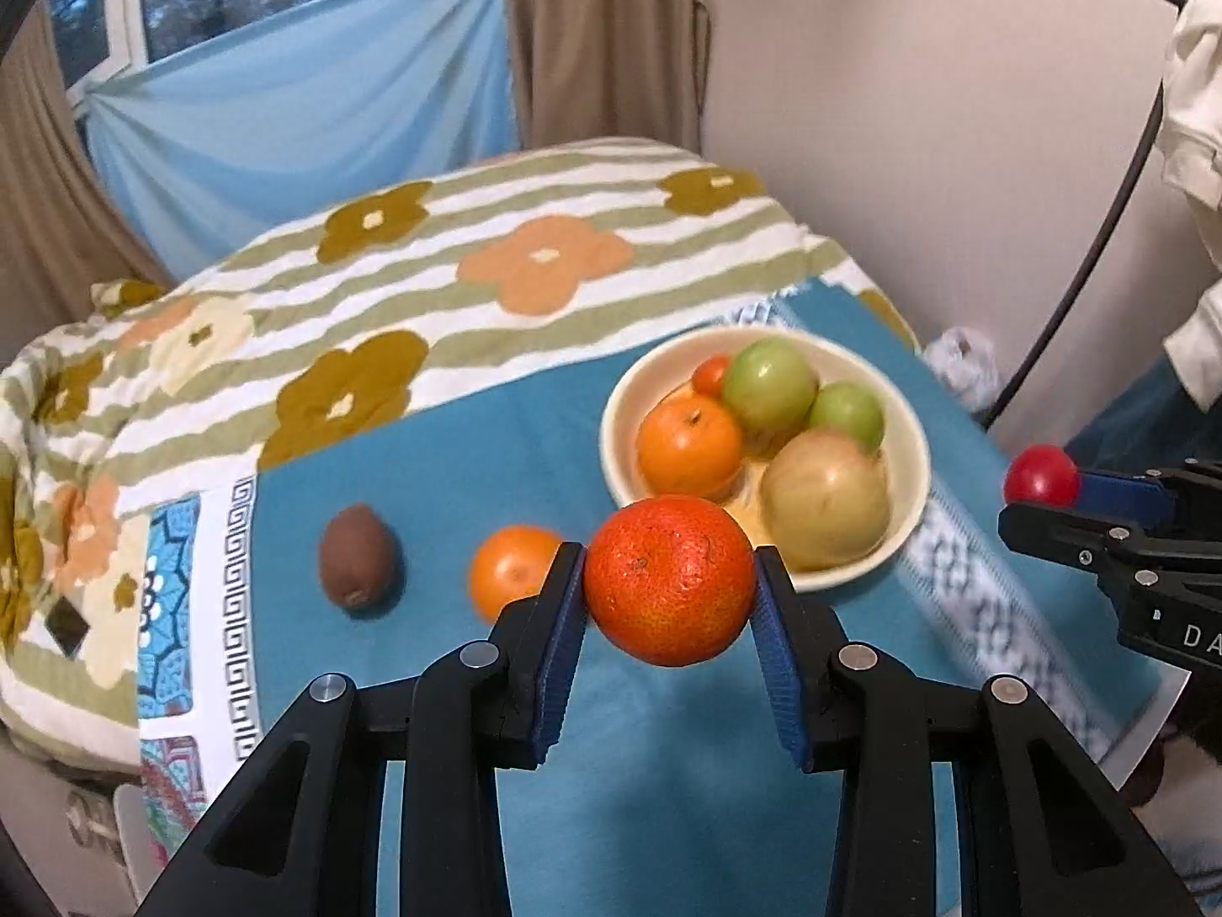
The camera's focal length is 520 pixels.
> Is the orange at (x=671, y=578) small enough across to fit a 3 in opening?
yes
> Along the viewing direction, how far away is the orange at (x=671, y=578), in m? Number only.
0.098
